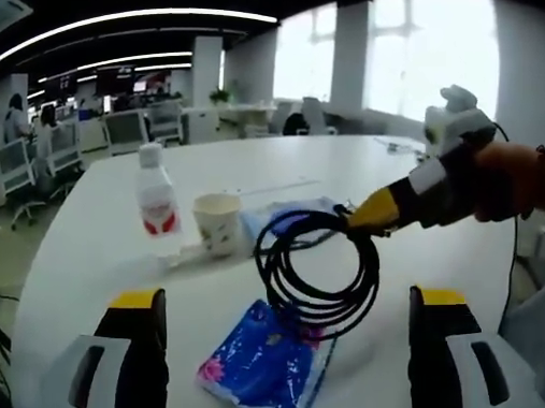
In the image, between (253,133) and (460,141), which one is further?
(253,133)

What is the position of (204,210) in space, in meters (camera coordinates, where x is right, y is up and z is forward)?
(-0.102, -0.011, 0.335)

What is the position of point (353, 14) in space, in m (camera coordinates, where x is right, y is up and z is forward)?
(1.124, 2.689, 2.253)

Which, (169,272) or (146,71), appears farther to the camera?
(146,71)

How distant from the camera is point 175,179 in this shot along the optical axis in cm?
61.1

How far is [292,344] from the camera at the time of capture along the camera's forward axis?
0.663ft

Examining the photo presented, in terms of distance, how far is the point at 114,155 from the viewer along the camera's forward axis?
68.52 inches

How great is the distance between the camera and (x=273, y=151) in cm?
91.0

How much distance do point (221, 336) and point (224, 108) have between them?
131.38 inches

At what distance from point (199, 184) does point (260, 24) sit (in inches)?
215.33

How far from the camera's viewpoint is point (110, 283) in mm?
257

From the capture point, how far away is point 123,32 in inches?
118.66

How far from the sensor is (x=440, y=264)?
12.58 inches

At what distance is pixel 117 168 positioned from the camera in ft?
2.272

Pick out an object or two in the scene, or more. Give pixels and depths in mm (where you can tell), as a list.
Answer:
- blue pack (267,361): 182 mm
- cup (218,221): 305 mm
- table (109,251): 317 mm
- bottle (157,201): 259 mm
- cable (318,271)

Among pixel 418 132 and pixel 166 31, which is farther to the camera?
pixel 166 31

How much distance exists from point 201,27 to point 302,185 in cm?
542.7

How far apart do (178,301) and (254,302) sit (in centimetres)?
9.7
